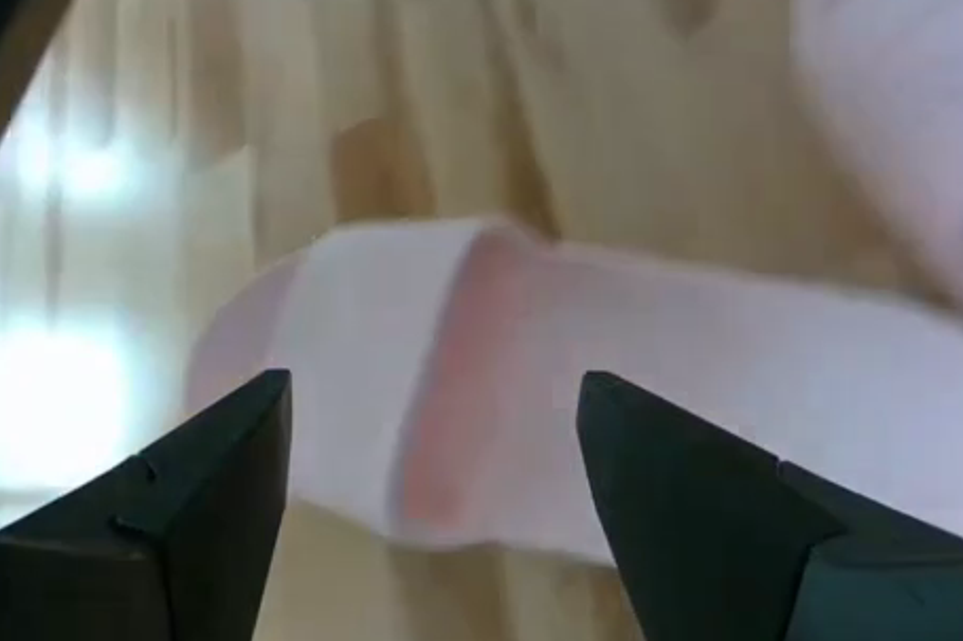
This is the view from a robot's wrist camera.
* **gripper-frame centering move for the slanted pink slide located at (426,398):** Right by 0.4 centimetres, down by 7.1 centimetres.
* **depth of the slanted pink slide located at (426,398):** 25.6 centimetres.
